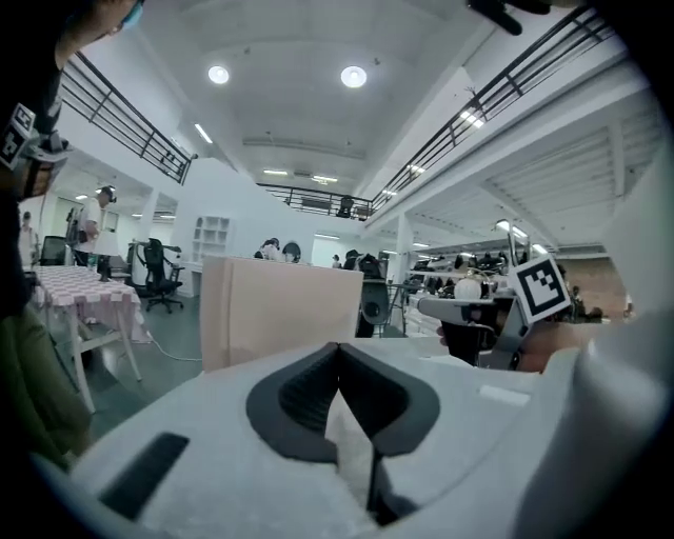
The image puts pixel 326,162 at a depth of six hundred fifty-five centimetres.
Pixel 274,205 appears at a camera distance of three hundred fifty centimetres.
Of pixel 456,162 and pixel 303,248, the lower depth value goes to pixel 456,162.
